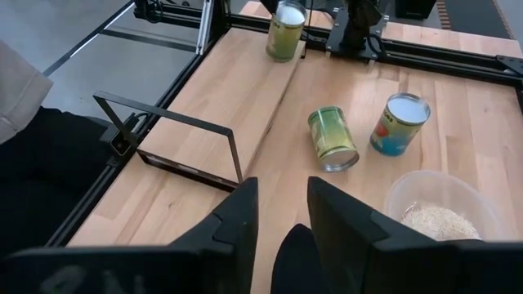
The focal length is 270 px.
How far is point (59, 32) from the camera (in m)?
2.21
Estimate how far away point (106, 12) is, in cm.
236.8
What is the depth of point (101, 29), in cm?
220.8
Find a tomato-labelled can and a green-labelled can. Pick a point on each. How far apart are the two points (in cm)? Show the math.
Tomato-labelled can: at (404, 118), depth ≈ 41.6 cm
Green-labelled can: at (337, 152), depth ≈ 42.4 cm
Difference in the image plane ≈ 11.8 cm
Depth difference = 42.4 − 41.6 = 0.8 cm
Straight-line distance = √(difference in the image plane² + depth difference²) = √(11.8² + 0.8²) = 11.8 cm
